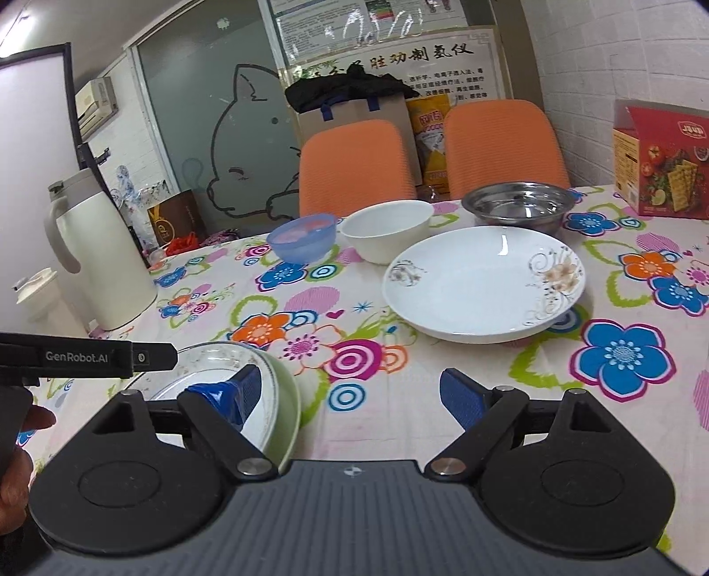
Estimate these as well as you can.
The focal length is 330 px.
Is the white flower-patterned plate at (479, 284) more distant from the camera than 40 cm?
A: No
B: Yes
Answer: A
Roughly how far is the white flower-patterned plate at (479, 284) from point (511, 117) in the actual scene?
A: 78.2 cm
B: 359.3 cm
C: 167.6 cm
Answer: A
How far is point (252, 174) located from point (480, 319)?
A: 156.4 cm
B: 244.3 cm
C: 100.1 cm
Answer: A
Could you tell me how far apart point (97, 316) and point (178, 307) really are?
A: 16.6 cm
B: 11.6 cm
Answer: A
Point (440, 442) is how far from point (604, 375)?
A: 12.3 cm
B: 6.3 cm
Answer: A
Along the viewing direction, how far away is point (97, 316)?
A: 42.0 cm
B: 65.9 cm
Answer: A
